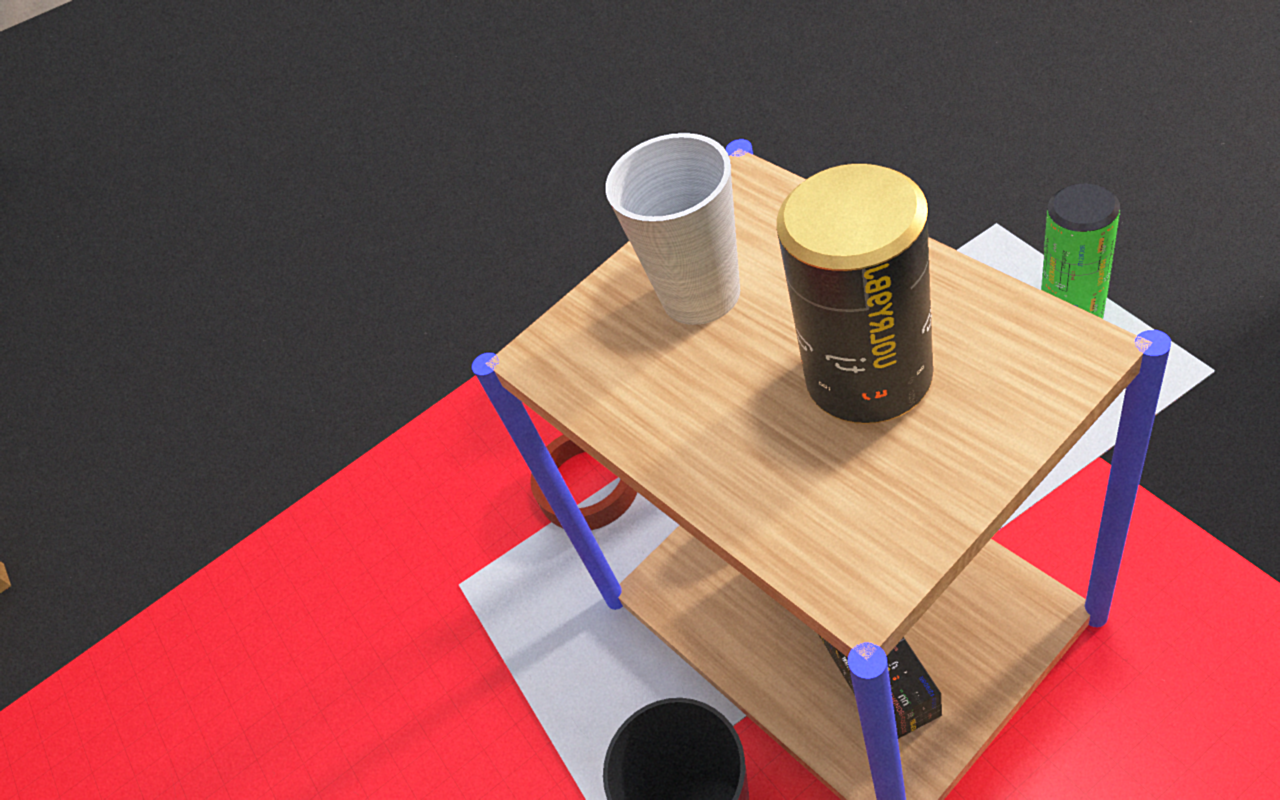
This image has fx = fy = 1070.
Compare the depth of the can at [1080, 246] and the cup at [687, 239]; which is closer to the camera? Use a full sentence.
Looking at the can at [1080, 246] and the cup at [687, 239], the camera sits closer to the cup.
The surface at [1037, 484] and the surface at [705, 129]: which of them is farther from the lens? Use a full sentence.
Between the surface at [1037, 484] and the surface at [705, 129], the more distant from the lens is the surface at [705, 129].
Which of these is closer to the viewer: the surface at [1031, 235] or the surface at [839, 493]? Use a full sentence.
Measured from the camera, the closer of the surface at [1031, 235] and the surface at [839, 493] is the surface at [839, 493].
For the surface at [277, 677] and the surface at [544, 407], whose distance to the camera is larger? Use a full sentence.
Ranking the surface at [277, 677] and the surface at [544, 407] by depth, the farther comes out as the surface at [277, 677].
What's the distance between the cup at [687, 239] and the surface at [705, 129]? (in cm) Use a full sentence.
The vector from the cup at [687, 239] to the surface at [705, 129] has a length of 171.8 centimeters.
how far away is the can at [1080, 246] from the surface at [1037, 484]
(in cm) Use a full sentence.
From the surface at [1037, 484] to the can at [1080, 246] it is 39.1 centimeters.
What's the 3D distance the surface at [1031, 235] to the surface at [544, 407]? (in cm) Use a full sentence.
The distance of the surface at [1031, 235] from the surface at [544, 407] is about 144.4 centimeters.
